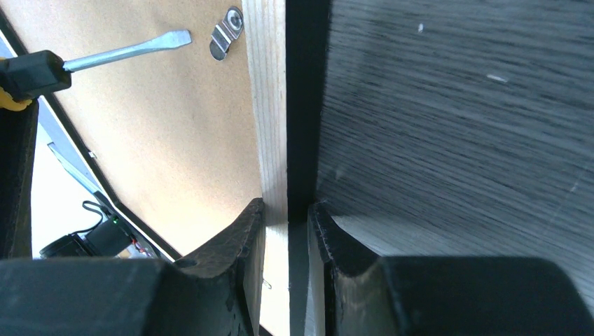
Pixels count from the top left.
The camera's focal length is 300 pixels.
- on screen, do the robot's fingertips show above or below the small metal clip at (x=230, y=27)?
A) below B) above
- A
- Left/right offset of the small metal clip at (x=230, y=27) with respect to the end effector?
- 1.8 cm left.
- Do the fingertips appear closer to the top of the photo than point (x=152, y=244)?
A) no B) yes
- B
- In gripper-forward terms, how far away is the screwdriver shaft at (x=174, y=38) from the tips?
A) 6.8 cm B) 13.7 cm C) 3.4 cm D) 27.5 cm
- C
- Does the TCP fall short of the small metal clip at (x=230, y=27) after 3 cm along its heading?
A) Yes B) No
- B
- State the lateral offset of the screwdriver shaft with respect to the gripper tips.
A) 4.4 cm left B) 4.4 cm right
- A
